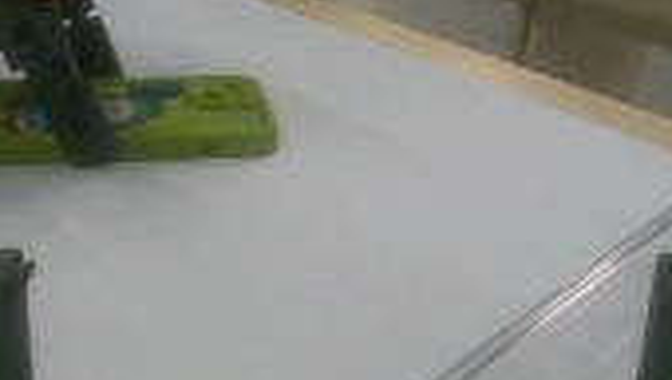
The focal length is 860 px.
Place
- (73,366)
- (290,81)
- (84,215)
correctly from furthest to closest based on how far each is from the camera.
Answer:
(290,81) > (84,215) > (73,366)

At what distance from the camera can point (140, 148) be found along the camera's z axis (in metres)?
0.393

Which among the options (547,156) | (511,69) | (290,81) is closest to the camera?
(547,156)

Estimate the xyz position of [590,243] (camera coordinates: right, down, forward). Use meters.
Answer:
(0.106, 0.023, 0.372)

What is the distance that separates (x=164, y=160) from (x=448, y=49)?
0.302m

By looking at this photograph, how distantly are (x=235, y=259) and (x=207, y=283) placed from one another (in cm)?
2.0

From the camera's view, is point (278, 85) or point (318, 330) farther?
point (278, 85)

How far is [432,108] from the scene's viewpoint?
19.10 inches

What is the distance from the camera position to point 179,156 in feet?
1.312

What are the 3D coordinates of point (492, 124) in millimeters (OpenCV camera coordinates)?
(83, -34, 474)

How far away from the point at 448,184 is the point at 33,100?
0.202m

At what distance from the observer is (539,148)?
453mm

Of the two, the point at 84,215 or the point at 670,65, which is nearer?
the point at 84,215

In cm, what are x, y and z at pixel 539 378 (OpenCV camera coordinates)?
(4.6, 4.3, 20.0)

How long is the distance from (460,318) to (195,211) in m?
0.121

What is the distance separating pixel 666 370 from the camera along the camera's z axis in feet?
0.328

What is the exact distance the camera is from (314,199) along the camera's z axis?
0.383 metres

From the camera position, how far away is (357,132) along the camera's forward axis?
0.448 meters

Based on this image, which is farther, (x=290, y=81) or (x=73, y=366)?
(x=290, y=81)

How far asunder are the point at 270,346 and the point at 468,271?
9.4 cm

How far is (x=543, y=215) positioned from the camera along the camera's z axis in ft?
1.274

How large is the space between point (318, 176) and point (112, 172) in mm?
94

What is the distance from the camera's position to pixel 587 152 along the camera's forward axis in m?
0.452
